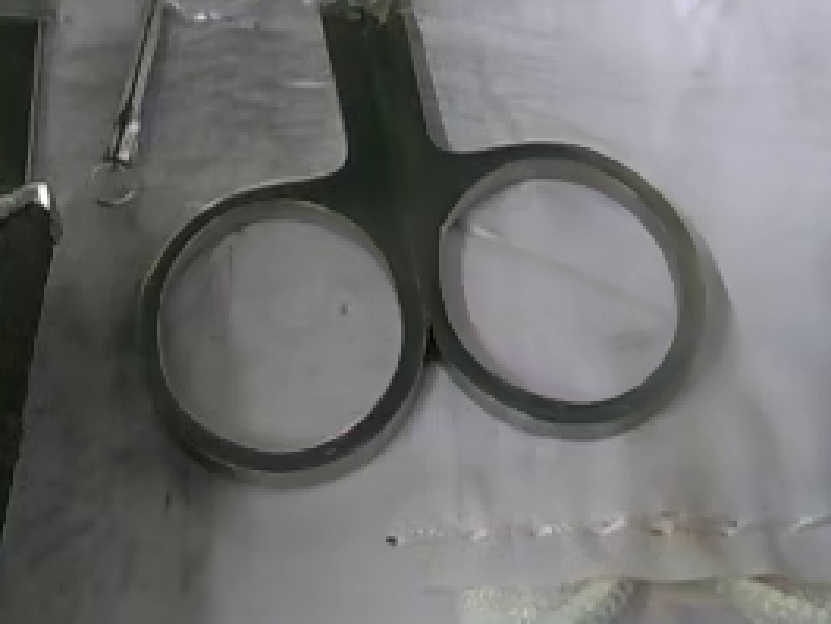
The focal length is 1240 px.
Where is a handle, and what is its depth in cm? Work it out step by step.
Location: (321, 199)
Opposite edges: (146, 365), (422, 304)
Size in the image = √((422 − 146)² + (365 − 304)²) = 283 px
True size ≈ 2.2 cm
Distance = focal length × true size / size in the image = 1240 × 2.2 / 283 = 9.6 cm
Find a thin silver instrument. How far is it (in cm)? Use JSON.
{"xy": [114, 183], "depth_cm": 10.8}
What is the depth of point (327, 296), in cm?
10.1
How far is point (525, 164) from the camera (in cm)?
10.8
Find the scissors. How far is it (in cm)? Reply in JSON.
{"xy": [399, 192], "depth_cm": 10.7}
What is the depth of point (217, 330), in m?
0.099
